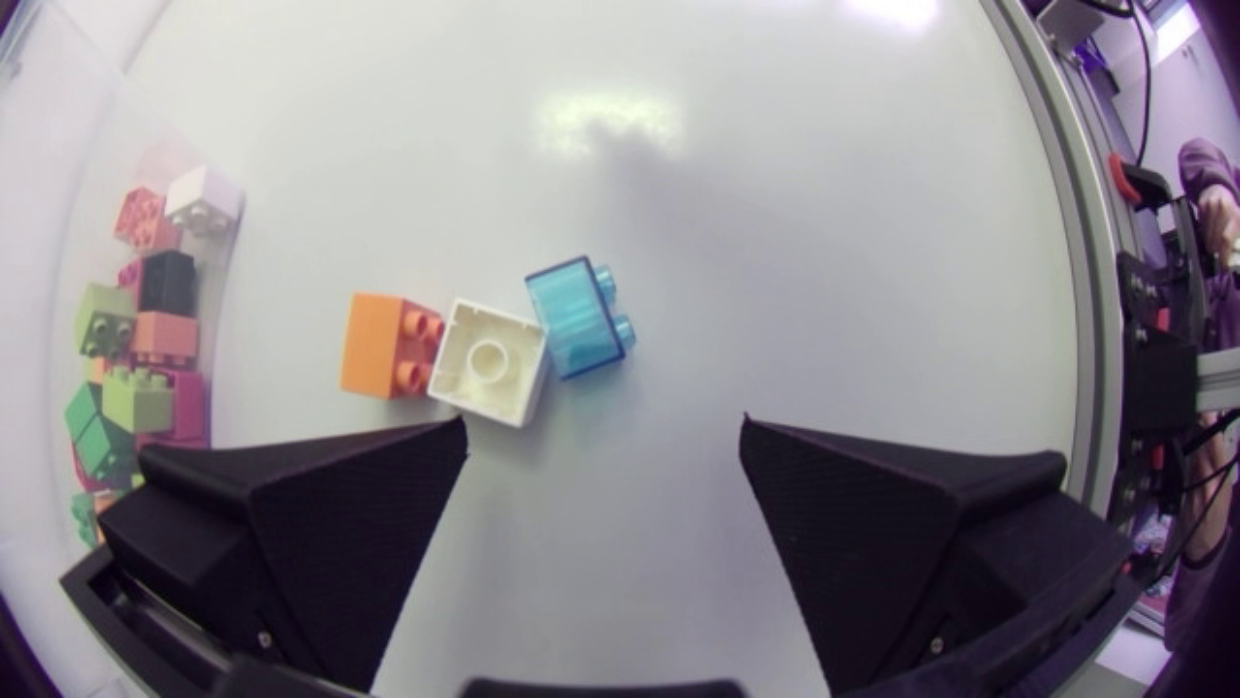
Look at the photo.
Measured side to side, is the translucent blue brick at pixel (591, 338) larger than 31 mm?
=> Nope.
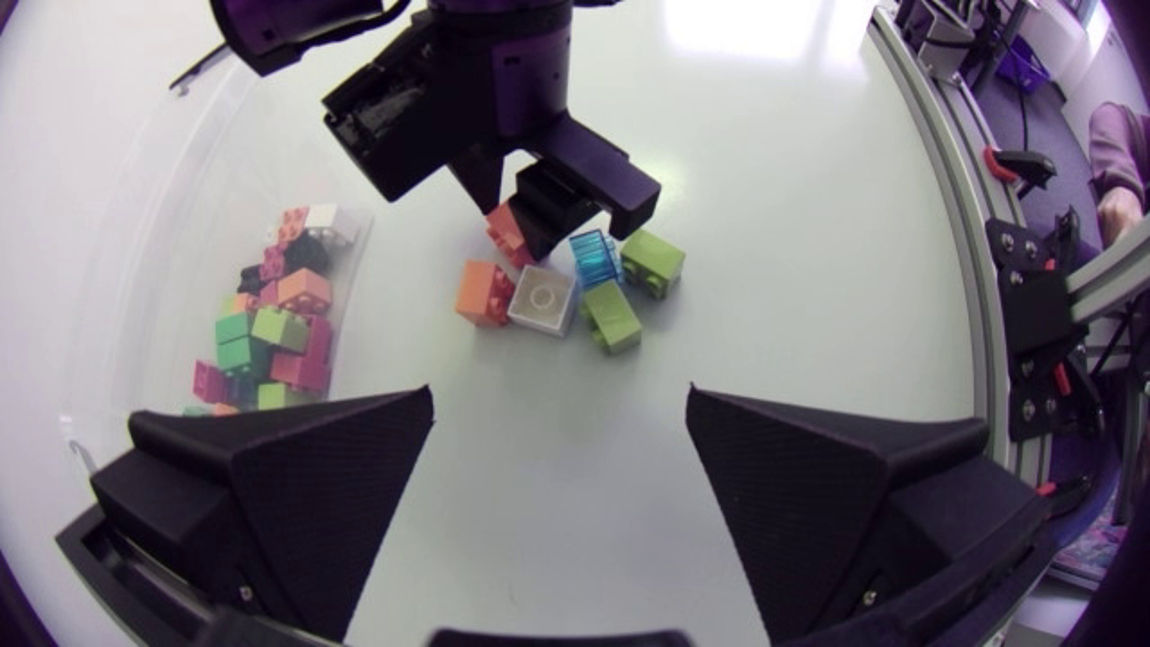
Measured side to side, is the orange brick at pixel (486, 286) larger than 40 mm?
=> Nope.
